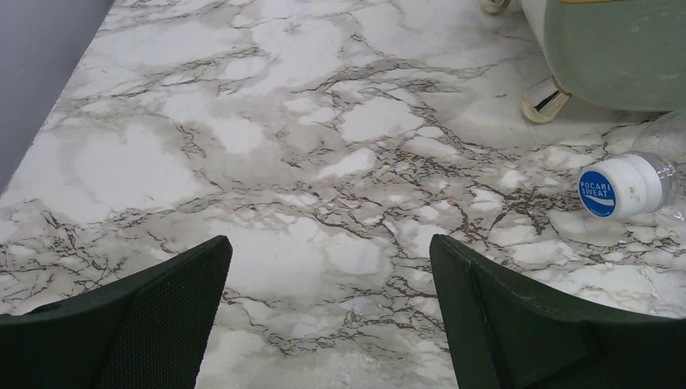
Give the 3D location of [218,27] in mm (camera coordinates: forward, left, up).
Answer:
(322, 118, 158)

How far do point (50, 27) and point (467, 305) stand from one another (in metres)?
0.441

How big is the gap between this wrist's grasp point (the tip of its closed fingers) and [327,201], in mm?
75

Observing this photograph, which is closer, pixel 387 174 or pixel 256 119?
pixel 387 174

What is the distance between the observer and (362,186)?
22.5 cm

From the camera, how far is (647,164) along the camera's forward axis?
167 mm

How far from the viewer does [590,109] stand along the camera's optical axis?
24.4 centimetres

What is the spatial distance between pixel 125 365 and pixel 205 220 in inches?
5.94

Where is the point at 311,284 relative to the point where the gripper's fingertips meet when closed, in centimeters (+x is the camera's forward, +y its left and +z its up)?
(4.7, 1.2, -2.9)

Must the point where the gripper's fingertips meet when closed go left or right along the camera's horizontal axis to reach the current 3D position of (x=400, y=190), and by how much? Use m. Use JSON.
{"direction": "right", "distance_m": 0.041}

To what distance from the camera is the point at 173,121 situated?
267 millimetres

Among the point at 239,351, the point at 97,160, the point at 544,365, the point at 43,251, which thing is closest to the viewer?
the point at 544,365

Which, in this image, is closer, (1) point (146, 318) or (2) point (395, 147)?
(1) point (146, 318)

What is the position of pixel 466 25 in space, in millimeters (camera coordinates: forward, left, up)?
(298, -103, 148)

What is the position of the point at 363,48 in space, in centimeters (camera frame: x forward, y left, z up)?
(29.3, -1.4, 12.6)

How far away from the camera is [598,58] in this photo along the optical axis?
177 mm

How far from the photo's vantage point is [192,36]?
318 mm

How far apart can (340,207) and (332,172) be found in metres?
0.028

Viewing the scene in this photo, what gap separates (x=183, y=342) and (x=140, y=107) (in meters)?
0.236

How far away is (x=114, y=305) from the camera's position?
0.076 m

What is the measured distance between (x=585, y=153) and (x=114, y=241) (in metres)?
0.306

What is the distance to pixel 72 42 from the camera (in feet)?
1.161

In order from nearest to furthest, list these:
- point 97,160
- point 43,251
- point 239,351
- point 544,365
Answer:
1. point 544,365
2. point 239,351
3. point 43,251
4. point 97,160

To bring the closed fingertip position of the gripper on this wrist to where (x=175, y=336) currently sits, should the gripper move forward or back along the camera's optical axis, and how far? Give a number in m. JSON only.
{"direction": "back", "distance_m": 0.048}

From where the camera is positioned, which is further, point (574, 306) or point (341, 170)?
point (341, 170)

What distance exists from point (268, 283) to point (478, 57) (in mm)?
233

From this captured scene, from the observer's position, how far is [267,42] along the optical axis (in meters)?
0.306
